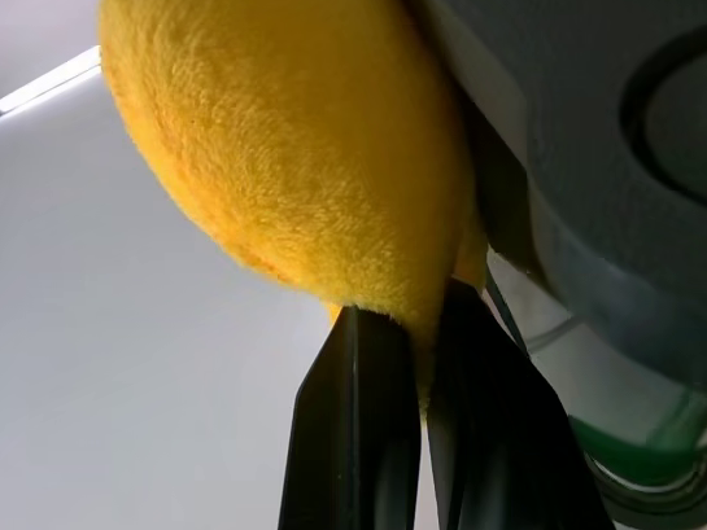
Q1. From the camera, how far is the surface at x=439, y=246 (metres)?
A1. About 0.071 m.

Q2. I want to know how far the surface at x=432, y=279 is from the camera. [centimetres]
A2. About 7.1 cm.

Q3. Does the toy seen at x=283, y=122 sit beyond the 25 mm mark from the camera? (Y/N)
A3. Y.

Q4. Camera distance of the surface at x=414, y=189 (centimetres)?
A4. About 6.6 cm.

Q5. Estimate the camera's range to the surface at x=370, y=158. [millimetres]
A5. About 64 mm.

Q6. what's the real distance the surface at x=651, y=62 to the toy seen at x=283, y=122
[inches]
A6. About 1.6 in.

